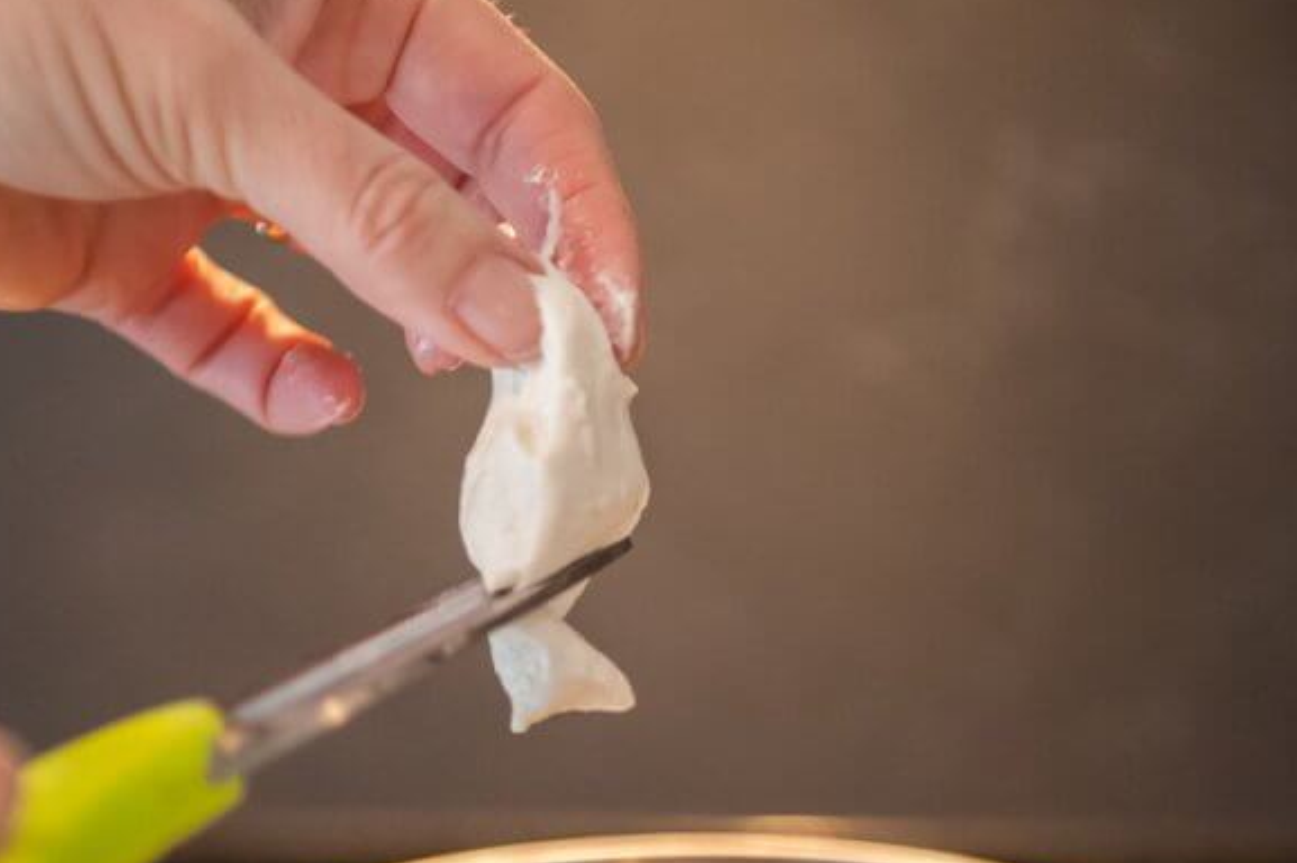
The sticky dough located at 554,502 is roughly 3.2 centimetres across.
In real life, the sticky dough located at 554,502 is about 7.8 centimetres long.
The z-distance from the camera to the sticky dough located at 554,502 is 55.1 centimetres.
